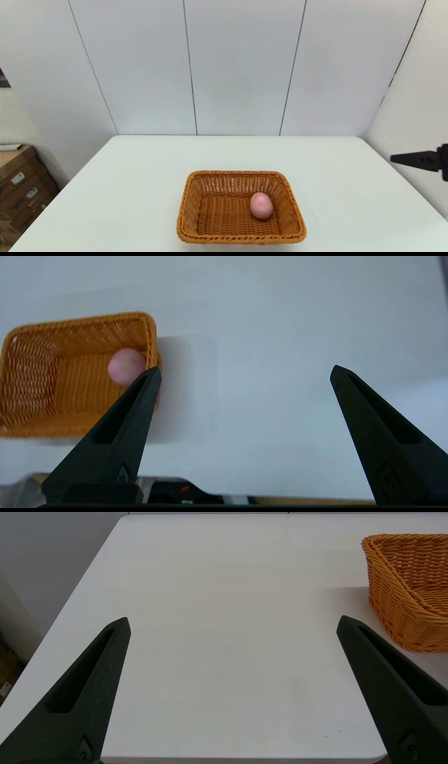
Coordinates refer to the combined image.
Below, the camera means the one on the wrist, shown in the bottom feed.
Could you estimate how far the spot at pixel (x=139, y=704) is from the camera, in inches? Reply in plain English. Seen from the camera, the spot at pixel (x=139, y=704) lies at a depth of 12.4 in.
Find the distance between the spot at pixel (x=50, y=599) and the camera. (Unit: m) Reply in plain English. From where the picture was taken, the spot at pixel (x=50, y=599) is about 0.850 m away.
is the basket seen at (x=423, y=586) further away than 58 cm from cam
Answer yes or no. no
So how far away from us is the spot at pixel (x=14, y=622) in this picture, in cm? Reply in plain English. The distance from the camera to the spot at pixel (x=14, y=622) is 99.1 cm.
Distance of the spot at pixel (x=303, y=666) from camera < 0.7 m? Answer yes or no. yes
